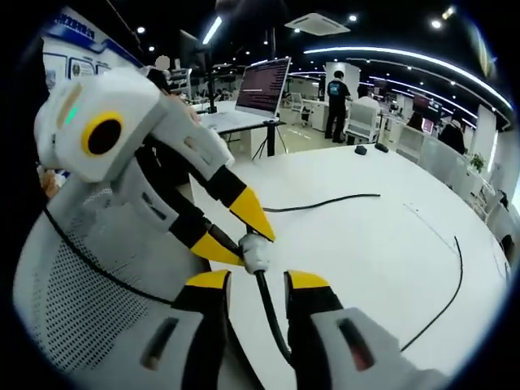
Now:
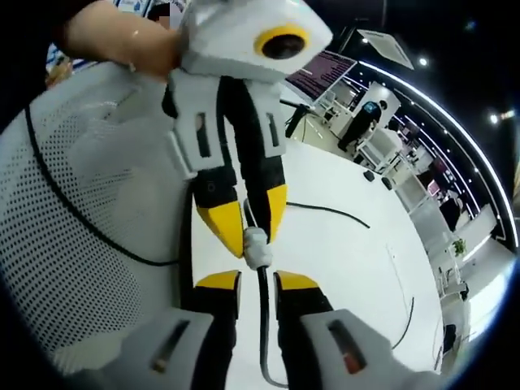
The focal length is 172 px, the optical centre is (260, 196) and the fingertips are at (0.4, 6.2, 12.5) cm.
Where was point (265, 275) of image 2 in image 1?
[264, 280]
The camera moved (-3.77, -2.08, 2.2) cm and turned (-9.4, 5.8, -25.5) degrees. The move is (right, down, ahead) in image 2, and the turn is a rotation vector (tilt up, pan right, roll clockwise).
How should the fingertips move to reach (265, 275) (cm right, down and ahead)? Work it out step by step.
Same point in image 1: (264, 280)
Lens distortion: small
With the camera's turn undone = (264, 280) rotated by (9.4, -5.8, 25.5) degrees = (219, 239)
Disparity in x = 219 - 265 = -46 px
Pixels from centre = 219 - 260 = -41 px
Depth = (focal length * move right - pixels from centre * move ahead) / disparity = (172 * (-3.77) - (-41) * 2.2) / (-46) = (-648.44 - (-90.2)) / (-46) = -558.24 / (-46) = 12.1 cm
Right of the camera: about 0.4 cm
Down from the camera: about 6.0 cm
Offset = (right, down, depth) - fingertips = (0.4, 6.0, 12.1) - (0.4, 6.2, 12.5) = (0.0, -0.2, -0.4) cm
Between the fingers? yes
